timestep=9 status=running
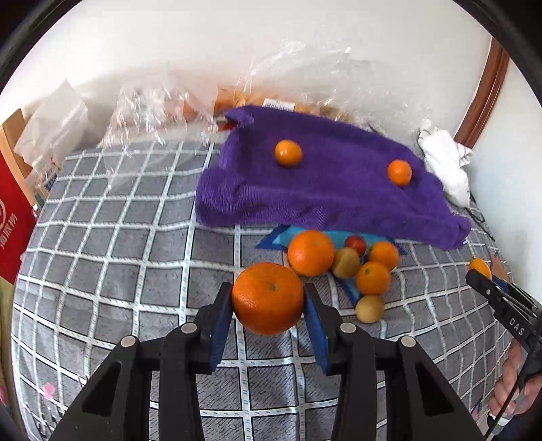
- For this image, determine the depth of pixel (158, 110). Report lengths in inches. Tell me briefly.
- Measured from the camera, pixel (158, 110) is 9.3 inches away.
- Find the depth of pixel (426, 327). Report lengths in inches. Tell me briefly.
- The camera is separated from pixel (426, 327) by 6.2 inches.
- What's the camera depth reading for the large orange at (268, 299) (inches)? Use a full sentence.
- In camera coordinates, the large orange at (268, 299) has a depth of 3.9 inches.
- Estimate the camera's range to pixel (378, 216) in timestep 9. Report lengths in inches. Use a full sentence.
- Relative to the camera, pixel (378, 216) in timestep 9 sits at a depth of 7.7 inches.
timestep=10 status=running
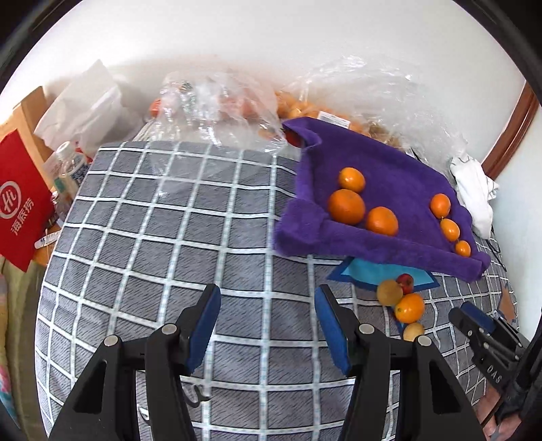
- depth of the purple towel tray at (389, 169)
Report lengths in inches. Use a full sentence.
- The depth of the purple towel tray at (389, 169) is 12.1 inches.
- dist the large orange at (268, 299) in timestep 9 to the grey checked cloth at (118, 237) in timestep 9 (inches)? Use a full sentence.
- As the crow flies, the large orange at (268, 299) in timestep 9 to the grey checked cloth at (118, 237) in timestep 9 is 6.4 inches.
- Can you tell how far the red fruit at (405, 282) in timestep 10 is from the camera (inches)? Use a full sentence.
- Relative to the camera, the red fruit at (405, 282) in timestep 10 sits at a depth of 7.1 inches.
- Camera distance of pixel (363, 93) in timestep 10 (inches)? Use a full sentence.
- The range from the camera to pixel (363, 93) in timestep 10 is 12.1 inches.
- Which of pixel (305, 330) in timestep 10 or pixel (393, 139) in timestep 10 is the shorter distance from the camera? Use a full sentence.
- Weighing pixel (305, 330) in timestep 10 against pixel (393, 139) in timestep 10 for camera distance, the nearer is pixel (305, 330) in timestep 10.
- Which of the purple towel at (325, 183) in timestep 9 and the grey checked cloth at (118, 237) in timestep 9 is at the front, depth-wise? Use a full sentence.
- Of the two, the purple towel at (325, 183) in timestep 9 and the grey checked cloth at (118, 237) in timestep 9, the one nearest the camera is the grey checked cloth.
